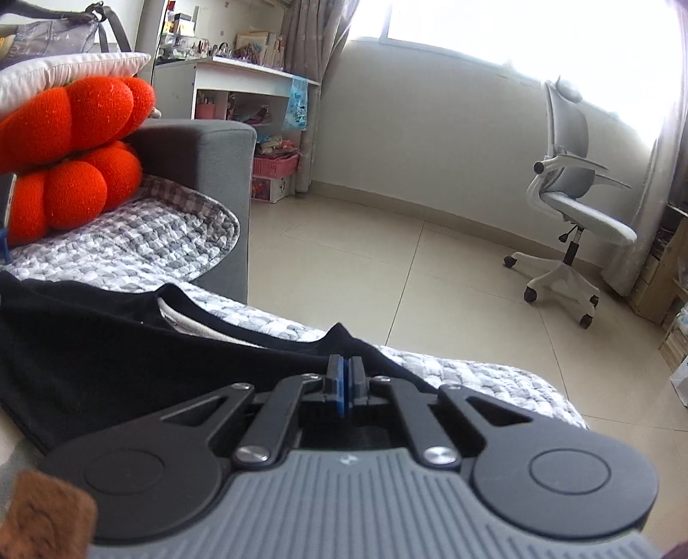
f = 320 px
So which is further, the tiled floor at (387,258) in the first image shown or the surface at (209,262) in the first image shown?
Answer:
That would be the tiled floor at (387,258) in the first image shown.
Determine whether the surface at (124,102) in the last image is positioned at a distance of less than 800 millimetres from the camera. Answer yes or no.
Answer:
Yes.
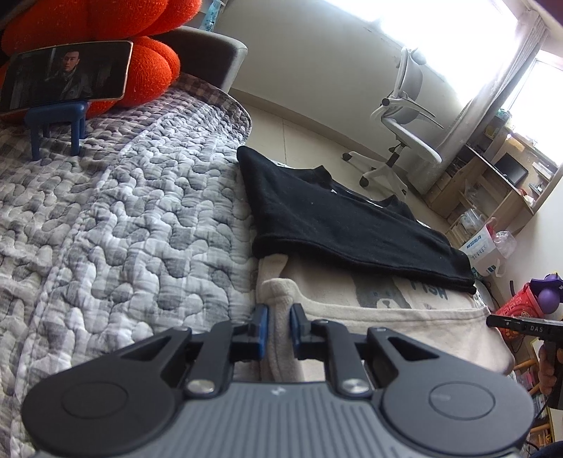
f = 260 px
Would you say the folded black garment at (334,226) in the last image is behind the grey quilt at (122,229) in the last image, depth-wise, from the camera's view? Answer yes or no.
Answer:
Yes.
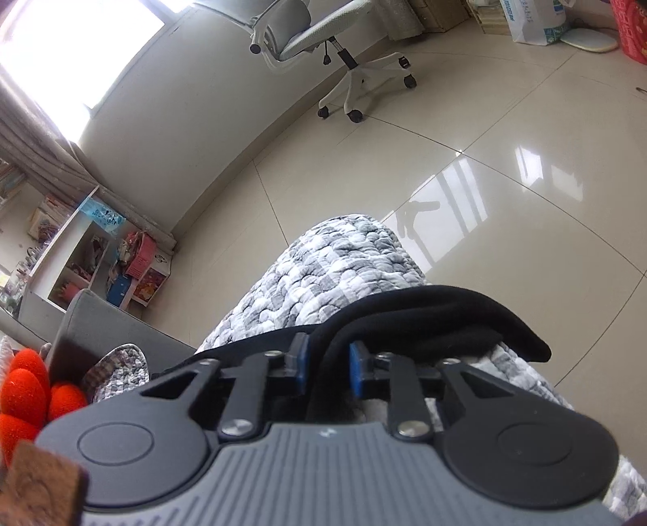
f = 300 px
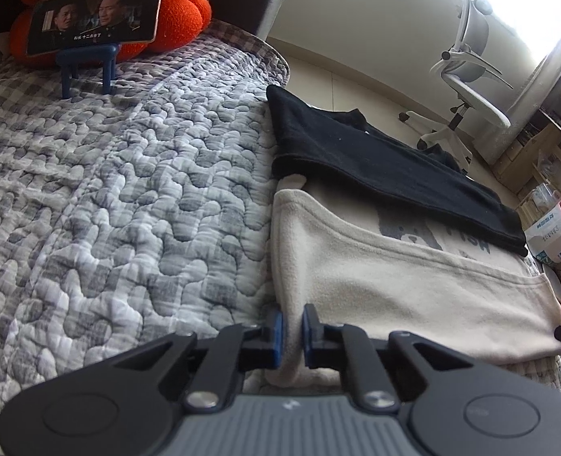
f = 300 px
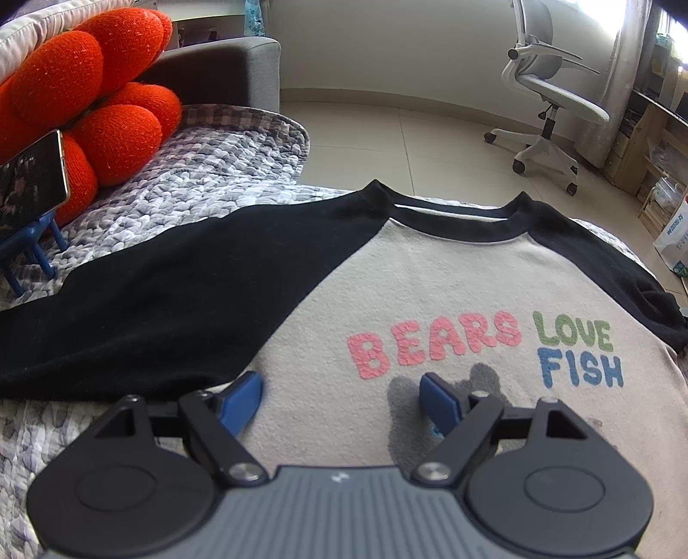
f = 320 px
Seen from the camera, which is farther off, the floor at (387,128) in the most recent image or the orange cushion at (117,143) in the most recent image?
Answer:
I'd go with the floor.
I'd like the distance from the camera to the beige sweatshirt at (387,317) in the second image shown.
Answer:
The beige sweatshirt at (387,317) in the second image shown sits about 200 millimetres away.
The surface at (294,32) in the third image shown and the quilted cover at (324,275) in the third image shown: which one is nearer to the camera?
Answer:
The quilted cover at (324,275) in the third image shown, by the look of it.
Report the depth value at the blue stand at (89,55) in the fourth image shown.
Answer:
Approximately 238 millimetres.
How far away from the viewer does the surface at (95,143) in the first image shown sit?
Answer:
Somewhere near 364 millimetres.
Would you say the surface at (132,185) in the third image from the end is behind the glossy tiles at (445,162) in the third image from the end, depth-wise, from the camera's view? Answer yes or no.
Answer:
Yes.
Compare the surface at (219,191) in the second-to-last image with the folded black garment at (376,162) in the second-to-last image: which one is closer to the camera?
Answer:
The closer one is the surface at (219,191) in the second-to-last image.
